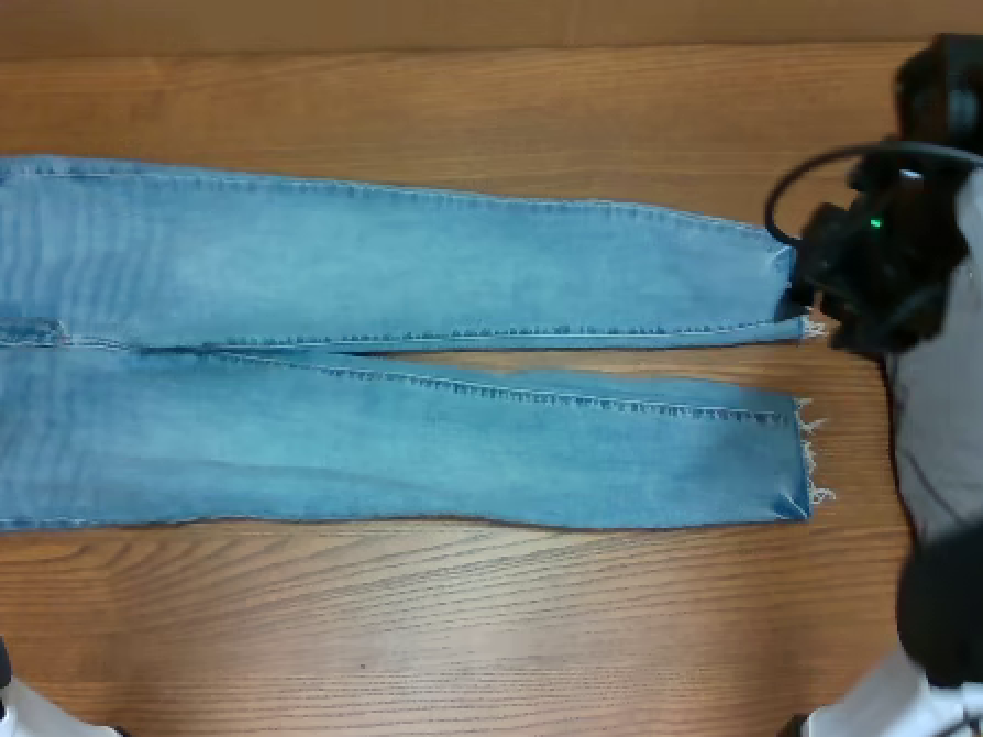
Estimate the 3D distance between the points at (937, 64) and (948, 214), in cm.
10.1
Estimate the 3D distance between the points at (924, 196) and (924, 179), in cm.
3.6
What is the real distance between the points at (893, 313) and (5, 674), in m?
0.58
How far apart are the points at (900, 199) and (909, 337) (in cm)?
11.4
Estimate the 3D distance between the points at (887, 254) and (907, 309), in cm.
6.0
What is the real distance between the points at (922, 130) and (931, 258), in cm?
9.1
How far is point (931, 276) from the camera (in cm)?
62.5
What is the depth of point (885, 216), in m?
0.63
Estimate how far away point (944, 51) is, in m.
0.60
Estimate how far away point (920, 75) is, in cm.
61.8
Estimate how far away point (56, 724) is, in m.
0.61
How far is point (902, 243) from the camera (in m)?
0.61
